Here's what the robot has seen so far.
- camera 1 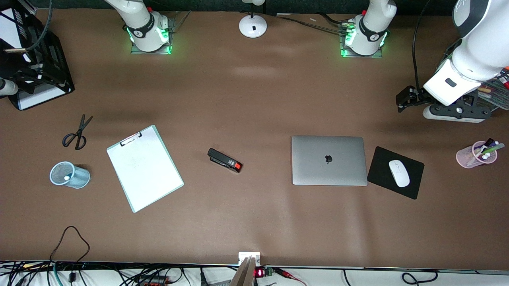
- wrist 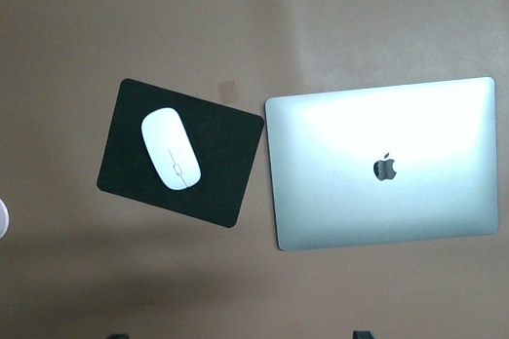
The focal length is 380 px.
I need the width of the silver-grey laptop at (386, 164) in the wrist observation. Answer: 20.8 cm
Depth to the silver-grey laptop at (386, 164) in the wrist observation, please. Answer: 51.1 cm
